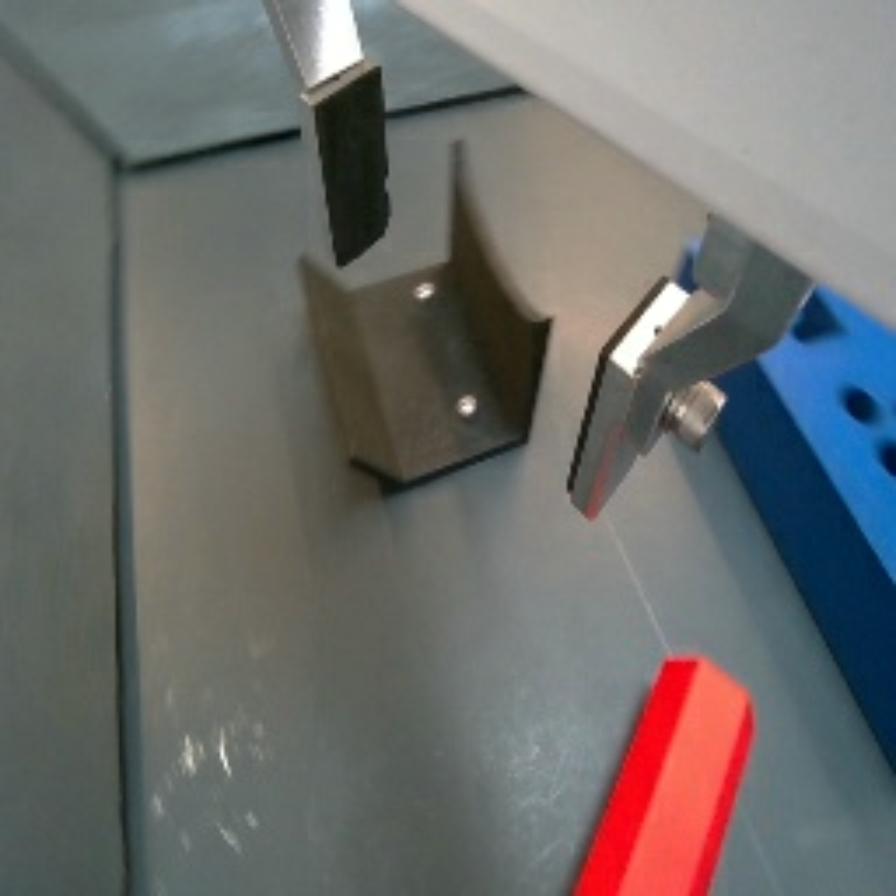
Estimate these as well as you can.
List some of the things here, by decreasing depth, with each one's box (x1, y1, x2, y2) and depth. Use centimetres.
dark metal bracket: [301, 144, 550, 486], 33.1 cm
blue block with holes: [718, 287, 896, 770], 26.5 cm
red plastic bar: [574, 658, 752, 896], 20.1 cm

